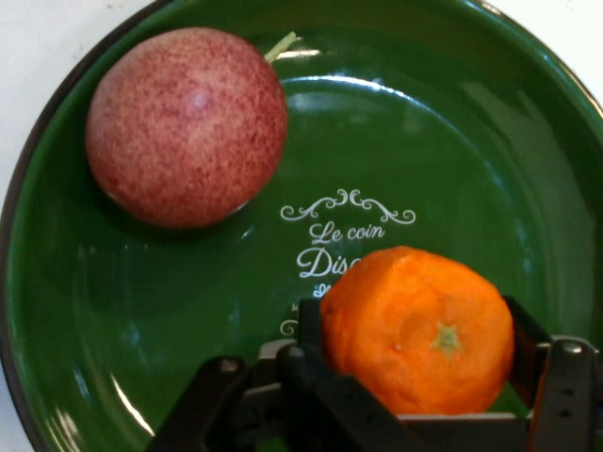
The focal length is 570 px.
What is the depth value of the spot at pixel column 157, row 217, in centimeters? 18.3 cm, roughly.
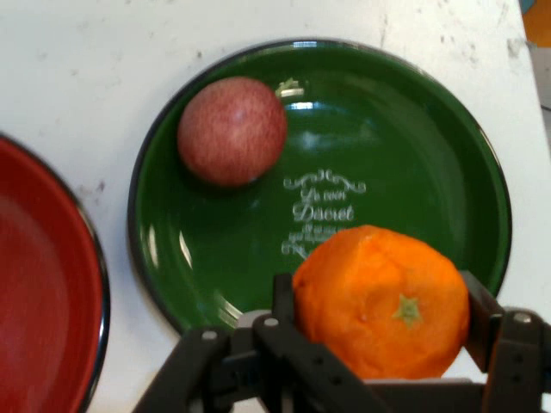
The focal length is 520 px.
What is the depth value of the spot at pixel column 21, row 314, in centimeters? 29.9 cm, roughly.
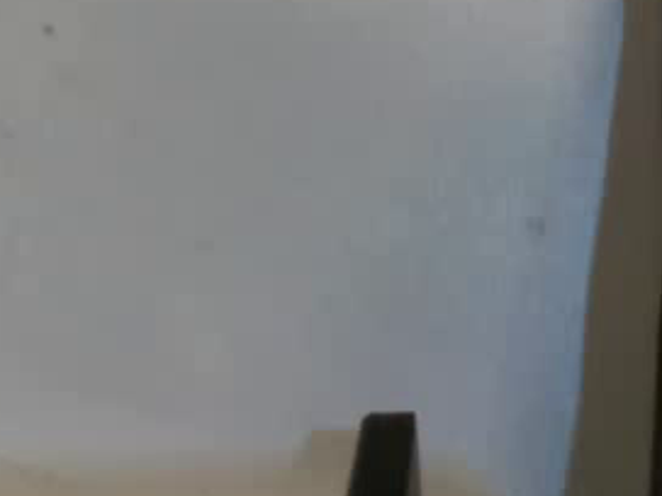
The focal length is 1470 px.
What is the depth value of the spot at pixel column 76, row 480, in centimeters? 22.8 cm, roughly.
